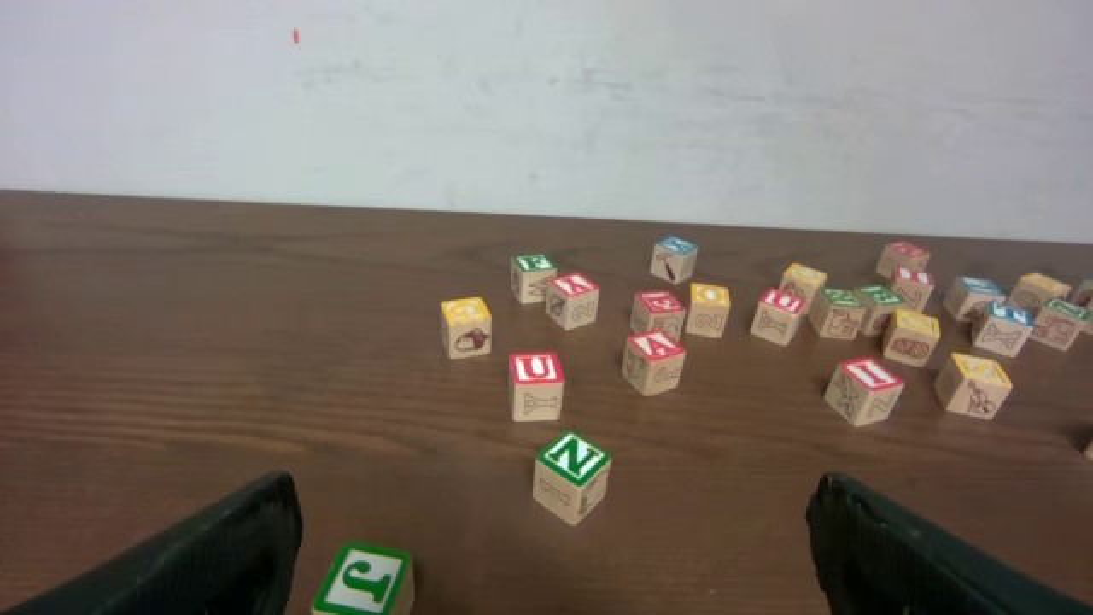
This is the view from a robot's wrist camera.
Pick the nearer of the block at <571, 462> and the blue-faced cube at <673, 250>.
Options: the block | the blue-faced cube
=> the block
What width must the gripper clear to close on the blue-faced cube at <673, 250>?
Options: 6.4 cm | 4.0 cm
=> 4.0 cm
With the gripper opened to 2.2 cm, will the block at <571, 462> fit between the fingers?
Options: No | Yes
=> No
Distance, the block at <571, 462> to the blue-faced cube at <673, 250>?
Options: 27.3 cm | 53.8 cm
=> 27.3 cm
